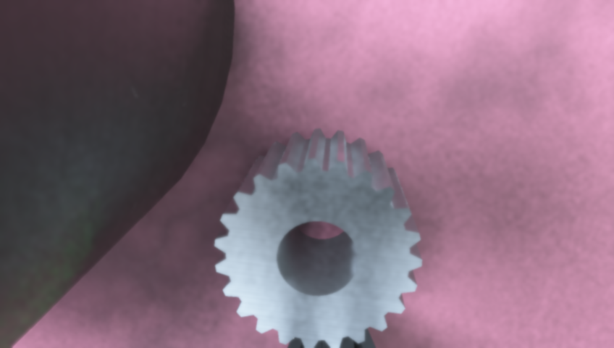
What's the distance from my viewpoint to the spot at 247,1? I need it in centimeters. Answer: Approximately 8.8 cm.
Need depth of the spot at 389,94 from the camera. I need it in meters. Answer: 0.091 m or so.
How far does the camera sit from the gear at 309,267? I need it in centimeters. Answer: Somewhere near 8.7 cm.
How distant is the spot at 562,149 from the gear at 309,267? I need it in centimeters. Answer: Best guess: 4.8 cm.
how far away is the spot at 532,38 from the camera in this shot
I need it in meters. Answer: 0.087 m, roughly.
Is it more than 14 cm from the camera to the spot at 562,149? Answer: nope
